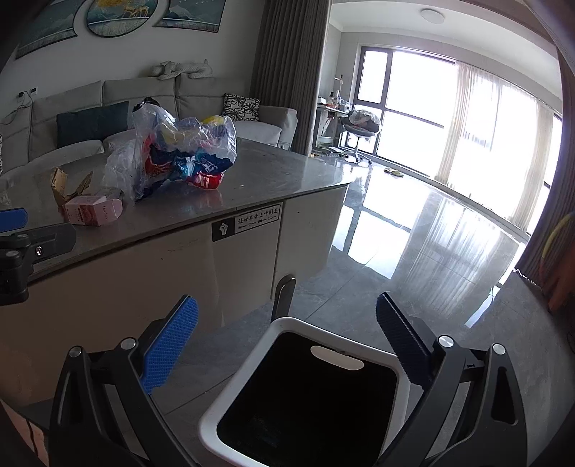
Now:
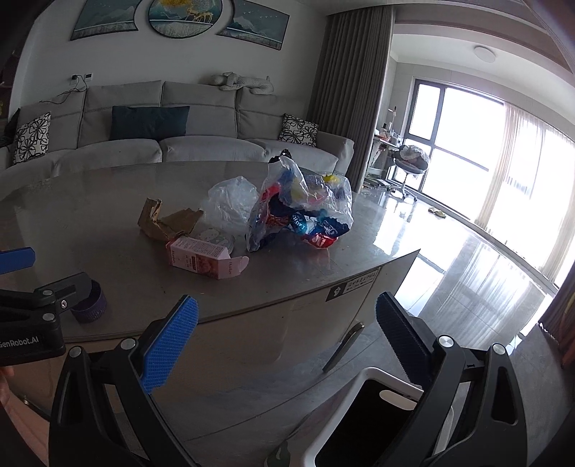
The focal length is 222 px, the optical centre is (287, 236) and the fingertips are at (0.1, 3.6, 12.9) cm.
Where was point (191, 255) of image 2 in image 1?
[77, 207]
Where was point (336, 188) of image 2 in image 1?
[216, 126]
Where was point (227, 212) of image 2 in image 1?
[121, 172]
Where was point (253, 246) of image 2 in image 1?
[137, 195]
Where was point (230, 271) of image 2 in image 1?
[106, 215]
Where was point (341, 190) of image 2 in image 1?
[222, 129]
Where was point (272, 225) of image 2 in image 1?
[157, 174]
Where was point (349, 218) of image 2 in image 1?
[231, 152]
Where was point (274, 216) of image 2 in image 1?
[157, 165]
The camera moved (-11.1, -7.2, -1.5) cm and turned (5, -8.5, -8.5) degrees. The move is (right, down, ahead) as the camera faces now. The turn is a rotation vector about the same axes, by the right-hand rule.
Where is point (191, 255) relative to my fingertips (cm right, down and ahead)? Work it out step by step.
In image 1: (77, 207)
Lens distortion: too large to triangulate
Estimated depth ≈ 22.5 cm
Right of the camera ≈ -10.5 cm
Down from the camera ≈ 2.1 cm
From the fingertips = (right, down, depth) − fingertips = (-10.5, 2.1, 22.5) − (0.1, 3.6, 12.9) = (-10.6, -1.5, 9.6) cm
Is that point where the fingertips would close? no
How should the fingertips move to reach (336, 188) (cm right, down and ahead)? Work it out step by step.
In image 1: (216, 126)
Lens distortion: too large to triangulate
Estimated depth ≈ 32.0 cm
Right of the camera ≈ 7.4 cm
Down from the camera ≈ -7.2 cm
From the fingertips = (right, down, depth) − fingertips = (7.4, -7.2, 32.0) − (0.1, 3.6, 12.9) = (7.3, -10.8, 19.1) cm
Is that point where the fingertips would close? no
